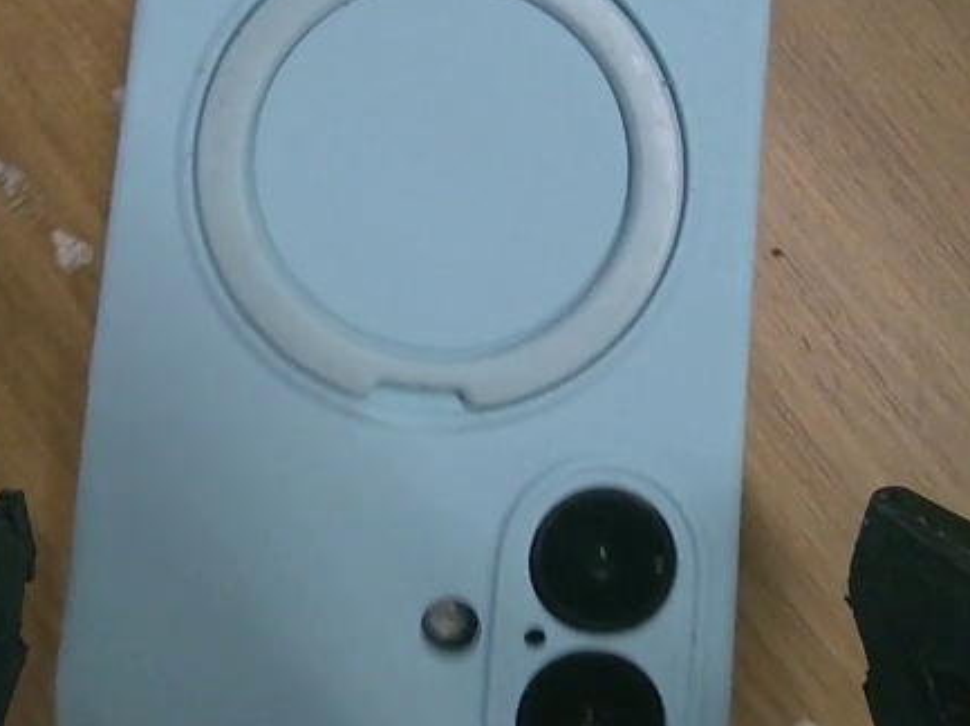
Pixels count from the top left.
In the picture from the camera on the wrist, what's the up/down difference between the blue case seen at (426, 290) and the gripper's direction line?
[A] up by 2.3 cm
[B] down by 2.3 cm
[A]
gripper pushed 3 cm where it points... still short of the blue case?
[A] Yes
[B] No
[B]
